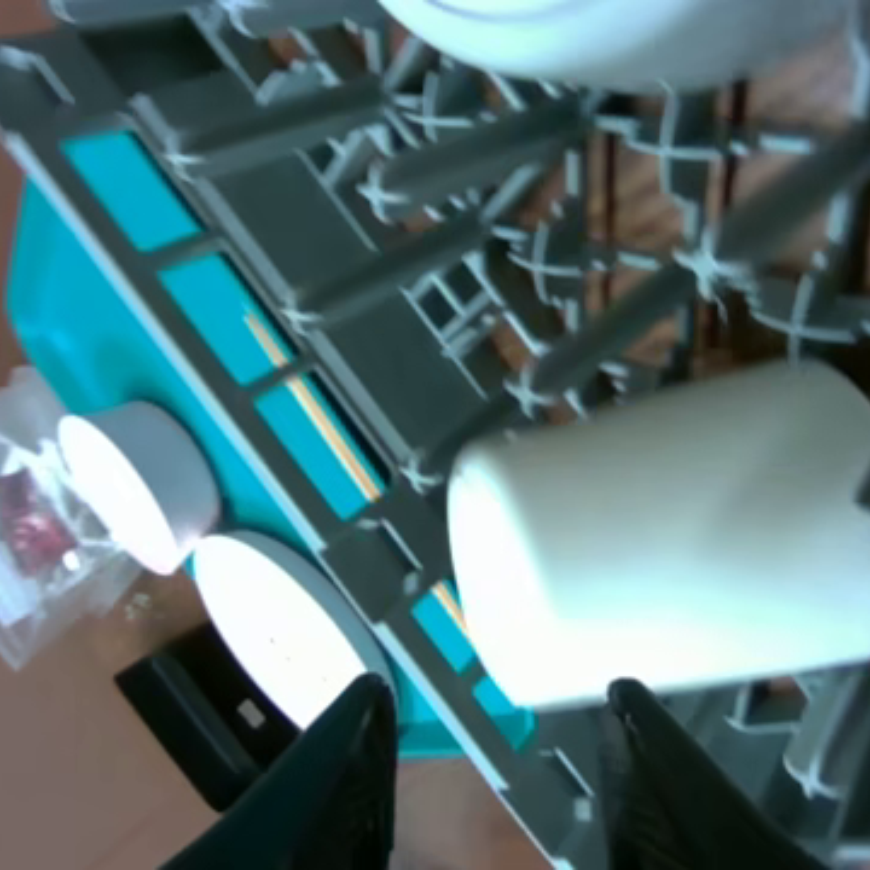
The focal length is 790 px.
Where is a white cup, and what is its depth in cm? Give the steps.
Pixel: (143, 482)
Edge pixels: (95, 413), (195, 546)
Span in the image = sqrt((195 - 95)^2 + (546 - 413)^2) = 166 px
Real span: about 10.2 cm
Depth = focal length * real span / span in the image = 790 * 10.2 / 166 = 48.5 cm
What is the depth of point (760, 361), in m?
0.226
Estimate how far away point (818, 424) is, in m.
0.173
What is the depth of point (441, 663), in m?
0.248
